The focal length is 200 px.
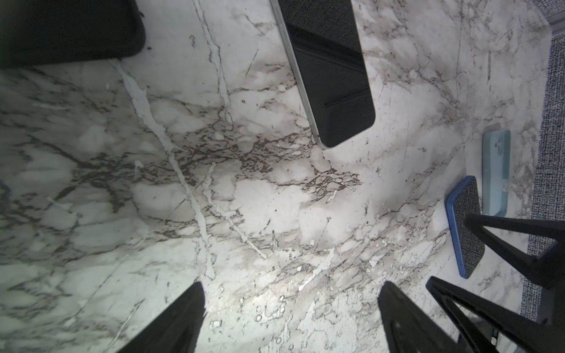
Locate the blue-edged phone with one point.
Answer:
[466,226]

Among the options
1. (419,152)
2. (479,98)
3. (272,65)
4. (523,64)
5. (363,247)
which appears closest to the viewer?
(272,65)

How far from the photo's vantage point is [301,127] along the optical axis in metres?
0.165

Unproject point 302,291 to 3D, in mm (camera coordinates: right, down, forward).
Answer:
(11, 93, 177)

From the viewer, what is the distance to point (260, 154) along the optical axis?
15.0 cm

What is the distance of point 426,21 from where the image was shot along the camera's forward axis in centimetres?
23.0

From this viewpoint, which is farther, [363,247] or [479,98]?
[479,98]

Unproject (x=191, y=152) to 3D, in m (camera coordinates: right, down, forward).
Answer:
(-0.064, -0.017, 0.129)

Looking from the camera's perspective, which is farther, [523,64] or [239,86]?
[523,64]

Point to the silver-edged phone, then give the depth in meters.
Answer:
(330,76), 0.165 meters

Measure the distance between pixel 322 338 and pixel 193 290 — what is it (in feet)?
0.535

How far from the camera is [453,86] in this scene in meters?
0.265

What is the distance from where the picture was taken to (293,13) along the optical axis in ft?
0.477

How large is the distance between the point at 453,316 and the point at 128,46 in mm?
277

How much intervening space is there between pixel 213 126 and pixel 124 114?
1.87 inches

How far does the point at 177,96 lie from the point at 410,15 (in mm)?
253

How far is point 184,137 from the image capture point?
4.98 inches

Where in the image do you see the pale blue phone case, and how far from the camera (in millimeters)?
(495, 174), 346 millimeters

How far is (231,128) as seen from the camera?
139 mm

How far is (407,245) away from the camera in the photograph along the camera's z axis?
0.798ft
